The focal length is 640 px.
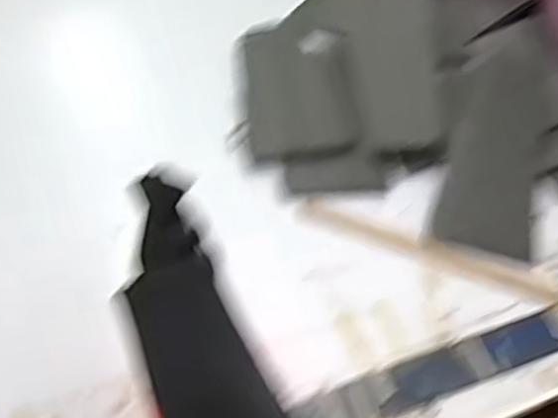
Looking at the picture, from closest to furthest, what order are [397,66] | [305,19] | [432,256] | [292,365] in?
[292,365] < [432,256] < [397,66] < [305,19]

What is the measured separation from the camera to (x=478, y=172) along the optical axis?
592 mm

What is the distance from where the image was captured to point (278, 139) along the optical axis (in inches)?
25.41

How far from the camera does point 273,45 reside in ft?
2.409

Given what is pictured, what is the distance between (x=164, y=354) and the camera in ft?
1.532

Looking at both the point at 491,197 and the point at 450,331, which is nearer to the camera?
the point at 450,331

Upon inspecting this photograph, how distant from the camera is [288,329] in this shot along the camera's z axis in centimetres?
51.7

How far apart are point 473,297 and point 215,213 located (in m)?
0.245

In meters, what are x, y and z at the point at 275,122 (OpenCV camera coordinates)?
(-0.003, -0.089, 0.656)

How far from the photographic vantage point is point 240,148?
65.2 centimetres

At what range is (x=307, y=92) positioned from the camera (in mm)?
676

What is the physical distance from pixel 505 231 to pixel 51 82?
0.552m

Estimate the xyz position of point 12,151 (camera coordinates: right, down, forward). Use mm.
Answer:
(-276, -59, 685)

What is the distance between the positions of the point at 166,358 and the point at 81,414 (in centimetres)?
8.3

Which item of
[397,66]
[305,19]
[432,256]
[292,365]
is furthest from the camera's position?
[305,19]

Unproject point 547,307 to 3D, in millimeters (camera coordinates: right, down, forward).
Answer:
(234, 86, 539)

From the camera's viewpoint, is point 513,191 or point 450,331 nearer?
point 450,331

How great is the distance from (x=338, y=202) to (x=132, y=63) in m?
0.367

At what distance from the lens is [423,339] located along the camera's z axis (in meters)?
0.516

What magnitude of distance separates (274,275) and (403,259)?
117 mm

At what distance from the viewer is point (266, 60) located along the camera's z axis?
0.719 meters

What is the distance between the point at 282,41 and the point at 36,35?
342 mm
